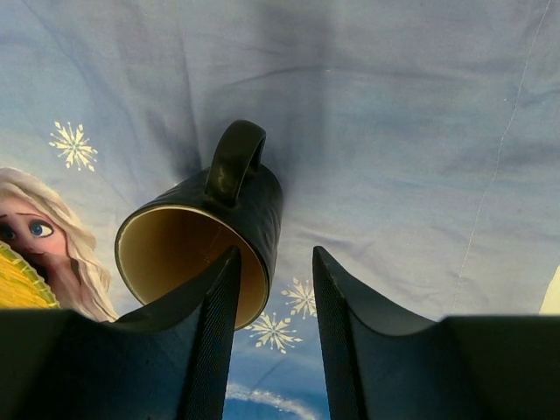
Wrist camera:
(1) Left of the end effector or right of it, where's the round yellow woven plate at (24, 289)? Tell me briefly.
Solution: Hmm, left.
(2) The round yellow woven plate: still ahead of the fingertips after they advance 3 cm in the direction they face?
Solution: yep
